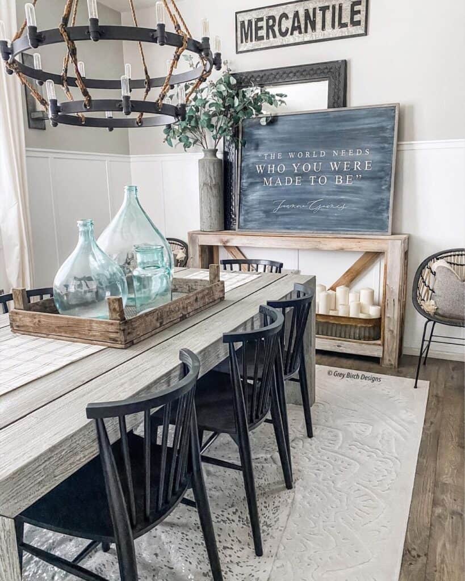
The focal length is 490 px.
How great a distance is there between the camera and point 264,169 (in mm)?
3732

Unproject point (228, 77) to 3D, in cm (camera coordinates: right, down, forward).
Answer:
(-3, -156, 356)

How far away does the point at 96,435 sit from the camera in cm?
110

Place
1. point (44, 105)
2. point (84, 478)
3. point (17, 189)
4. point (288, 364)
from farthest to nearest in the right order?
1. point (17, 189)
2. point (288, 364)
3. point (44, 105)
4. point (84, 478)

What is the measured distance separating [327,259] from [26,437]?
3029mm

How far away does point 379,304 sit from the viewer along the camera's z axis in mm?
3607

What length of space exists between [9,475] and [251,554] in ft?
3.58

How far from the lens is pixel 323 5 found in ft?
11.3

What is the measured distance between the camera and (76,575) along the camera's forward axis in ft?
4.22

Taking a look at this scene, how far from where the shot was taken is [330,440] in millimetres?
2430

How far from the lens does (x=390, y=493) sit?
6.56 feet

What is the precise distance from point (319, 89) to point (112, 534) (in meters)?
3.27

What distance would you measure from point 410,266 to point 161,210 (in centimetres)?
217

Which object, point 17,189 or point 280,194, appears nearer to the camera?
point 17,189

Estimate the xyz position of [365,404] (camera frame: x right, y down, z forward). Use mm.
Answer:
(769, 656, 2803)

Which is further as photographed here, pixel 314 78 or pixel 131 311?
pixel 314 78

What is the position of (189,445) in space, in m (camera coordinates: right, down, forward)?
(-0.12, 0.44, 1.39)

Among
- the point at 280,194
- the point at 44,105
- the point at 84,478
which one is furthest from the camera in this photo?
the point at 280,194

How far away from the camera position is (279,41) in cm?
362

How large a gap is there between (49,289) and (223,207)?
187 centimetres

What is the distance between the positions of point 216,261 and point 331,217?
3.54ft

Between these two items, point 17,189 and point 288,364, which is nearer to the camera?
point 288,364

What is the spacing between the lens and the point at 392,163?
3.33 m
